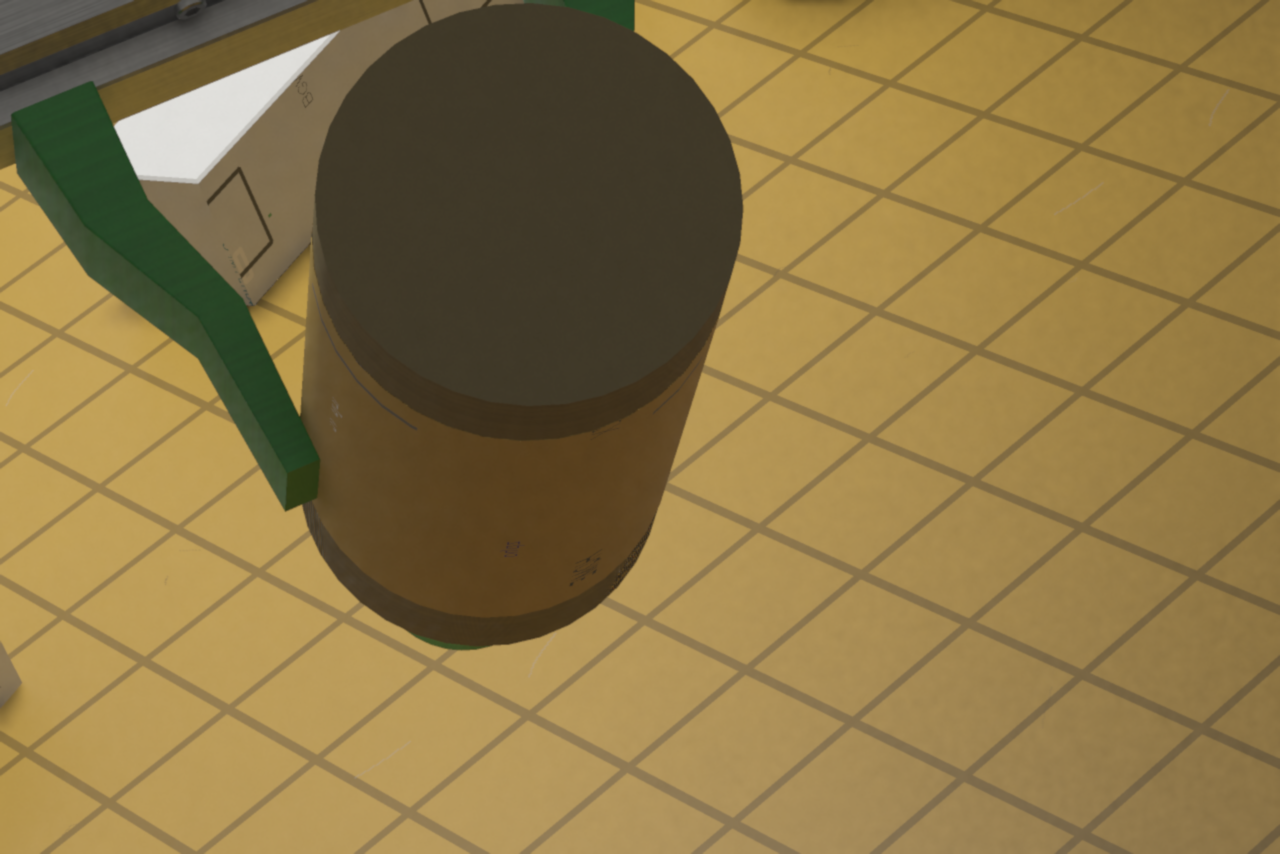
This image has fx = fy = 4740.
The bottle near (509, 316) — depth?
Approximately 62.4 centimetres.
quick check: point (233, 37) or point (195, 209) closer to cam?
Point (233, 37).
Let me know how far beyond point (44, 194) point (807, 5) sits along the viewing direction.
Approximately 50.4 centimetres.
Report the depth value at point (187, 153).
Approximately 118.2 centimetres.
